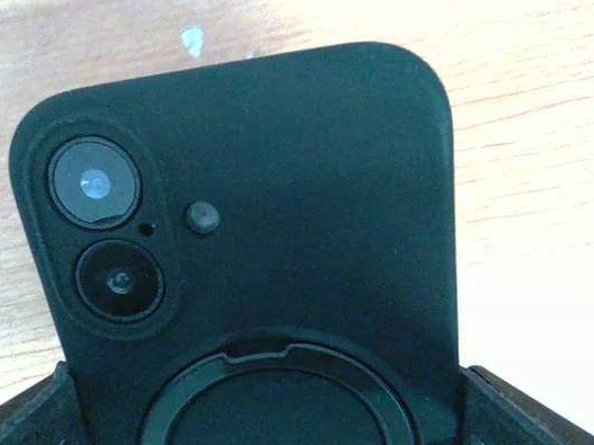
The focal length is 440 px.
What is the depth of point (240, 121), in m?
0.072
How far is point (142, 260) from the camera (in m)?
0.078
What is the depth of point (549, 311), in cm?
12.5
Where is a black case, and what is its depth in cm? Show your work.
Location: (289, 373)
Endpoints: (43, 284), (454, 270)
Size in pixels = sqrt((454 - 43)**2 + (284 - 270)**2) = 411 px
Physical size ~ 7.3 cm
Distance = focal length * physical size / size in pixels = 440 * 7.3 / 411 = 7.8 cm
